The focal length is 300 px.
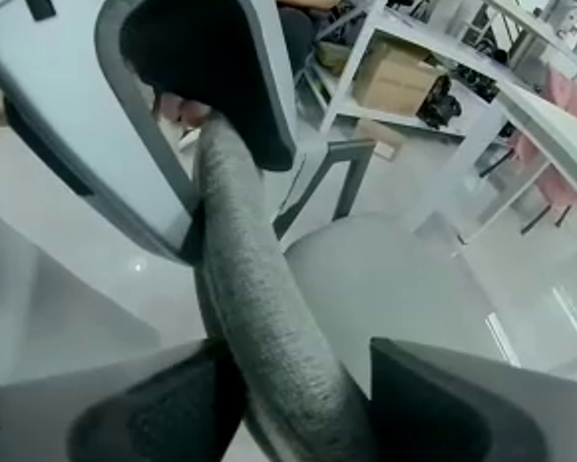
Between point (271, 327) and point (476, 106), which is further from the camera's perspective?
point (476, 106)

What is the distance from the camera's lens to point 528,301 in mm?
1264

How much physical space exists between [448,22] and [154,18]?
16.530 feet

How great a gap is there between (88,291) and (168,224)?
91.7 centimetres

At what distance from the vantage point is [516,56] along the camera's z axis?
2005 millimetres

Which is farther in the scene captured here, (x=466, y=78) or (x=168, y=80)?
(x=466, y=78)

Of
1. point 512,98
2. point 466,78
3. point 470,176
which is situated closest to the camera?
point 512,98

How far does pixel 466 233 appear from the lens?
53.25 inches

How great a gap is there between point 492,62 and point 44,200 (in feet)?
9.150

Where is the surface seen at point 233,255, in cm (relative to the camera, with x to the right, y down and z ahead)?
(-1.6, 0.8, 8.9)

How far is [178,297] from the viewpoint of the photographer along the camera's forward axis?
0.884 m

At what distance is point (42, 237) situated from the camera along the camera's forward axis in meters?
0.833

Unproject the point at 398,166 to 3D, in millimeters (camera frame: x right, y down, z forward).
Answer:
(636, -366, 1620)

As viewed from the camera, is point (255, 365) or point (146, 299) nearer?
point (255, 365)

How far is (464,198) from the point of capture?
1.633m

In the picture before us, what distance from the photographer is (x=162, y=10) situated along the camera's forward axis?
3.90 inches

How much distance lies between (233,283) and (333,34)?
81.66 inches

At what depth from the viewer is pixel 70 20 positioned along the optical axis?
0.051m

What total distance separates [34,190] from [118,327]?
0.621 meters

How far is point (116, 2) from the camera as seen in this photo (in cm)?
6.0

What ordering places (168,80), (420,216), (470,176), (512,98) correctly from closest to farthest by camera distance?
(168,80), (512,98), (420,216), (470,176)

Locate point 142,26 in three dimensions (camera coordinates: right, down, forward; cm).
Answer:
(-6.7, -8.9, 10.8)
